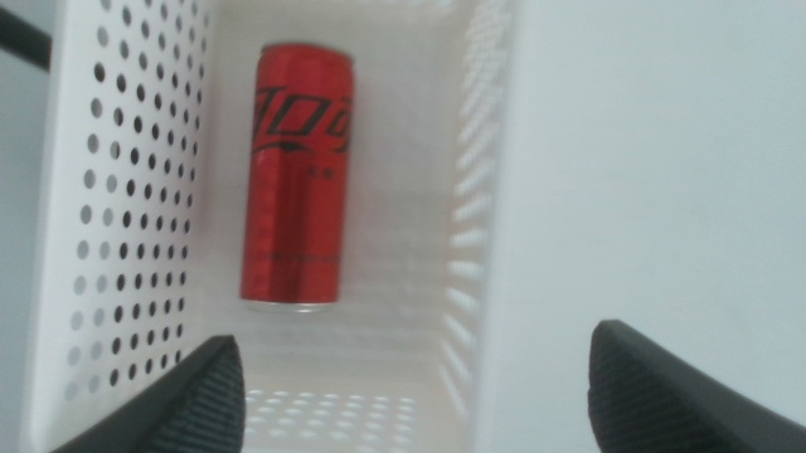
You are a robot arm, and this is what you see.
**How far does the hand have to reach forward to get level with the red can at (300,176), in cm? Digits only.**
17.0

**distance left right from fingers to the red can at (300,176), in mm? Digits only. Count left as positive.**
54

